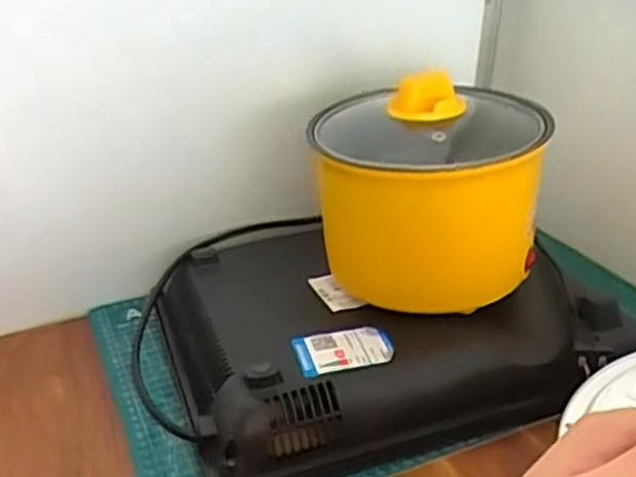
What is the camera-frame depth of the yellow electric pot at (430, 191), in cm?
54.4
